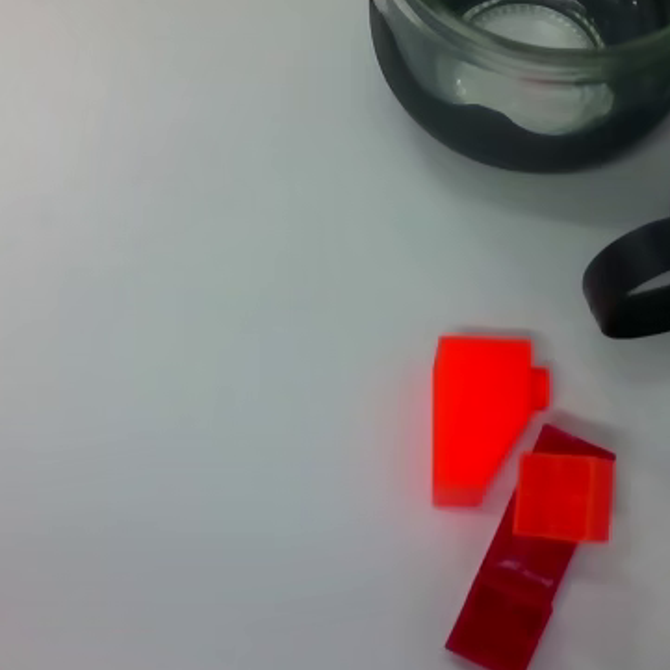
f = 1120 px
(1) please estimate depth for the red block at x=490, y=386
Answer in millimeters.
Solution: It's roughly 229 millimeters from the lens.
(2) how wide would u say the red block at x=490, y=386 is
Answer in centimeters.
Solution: 1.9 centimeters
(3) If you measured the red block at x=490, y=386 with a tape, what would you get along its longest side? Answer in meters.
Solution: around 0.031 meters
